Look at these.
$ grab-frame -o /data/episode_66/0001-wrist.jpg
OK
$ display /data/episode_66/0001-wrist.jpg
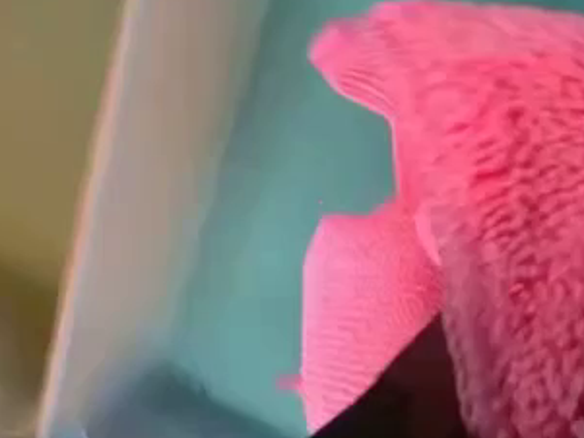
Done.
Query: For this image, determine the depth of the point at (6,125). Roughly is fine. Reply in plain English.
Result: 265 mm from the camera.
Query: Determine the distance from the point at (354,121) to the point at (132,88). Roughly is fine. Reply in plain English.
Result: Close to 75 mm.
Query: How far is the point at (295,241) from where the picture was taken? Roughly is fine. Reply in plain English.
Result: 239 mm.
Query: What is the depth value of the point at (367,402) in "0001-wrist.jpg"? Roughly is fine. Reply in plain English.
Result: It's roughly 68 mm from the lens.
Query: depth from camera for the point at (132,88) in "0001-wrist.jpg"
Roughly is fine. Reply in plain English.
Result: Roughly 166 mm from the viewpoint.
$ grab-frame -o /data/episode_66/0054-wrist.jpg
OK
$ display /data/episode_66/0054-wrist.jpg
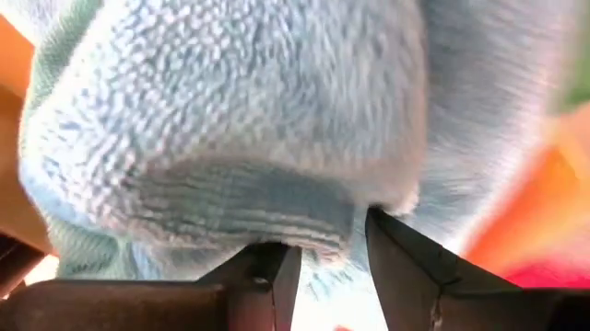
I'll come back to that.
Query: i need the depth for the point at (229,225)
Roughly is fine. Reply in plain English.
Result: 83 mm from the camera.
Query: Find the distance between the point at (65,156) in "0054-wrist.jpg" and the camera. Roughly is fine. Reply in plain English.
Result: 73 mm or so.
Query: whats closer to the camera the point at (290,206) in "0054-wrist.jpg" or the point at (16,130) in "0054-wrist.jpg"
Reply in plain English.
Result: The point at (290,206) in "0054-wrist.jpg" is the nearer one.
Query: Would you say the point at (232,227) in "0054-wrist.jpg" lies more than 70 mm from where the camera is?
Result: Yes.
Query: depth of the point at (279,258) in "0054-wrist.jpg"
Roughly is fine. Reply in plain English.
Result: It's about 67 mm away.
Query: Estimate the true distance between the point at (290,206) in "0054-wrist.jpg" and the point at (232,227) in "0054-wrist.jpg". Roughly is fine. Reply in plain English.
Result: Best guess: 17 mm.
